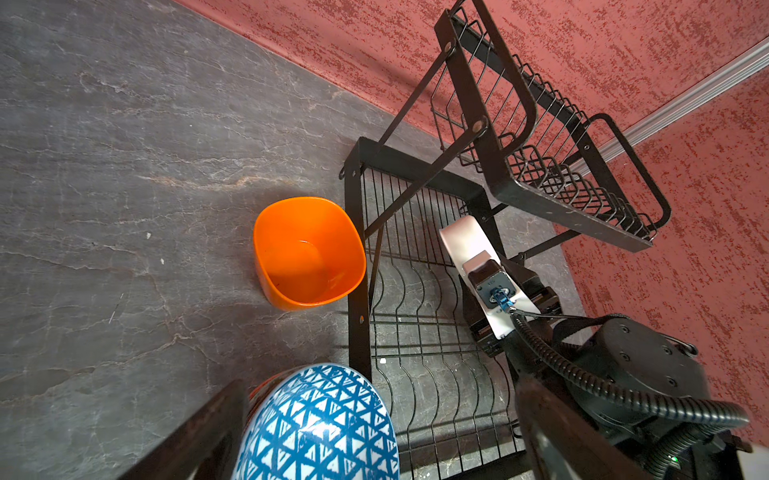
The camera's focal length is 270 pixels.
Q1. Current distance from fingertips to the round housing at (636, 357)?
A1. 21.6 centimetres

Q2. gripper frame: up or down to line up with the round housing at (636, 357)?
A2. down

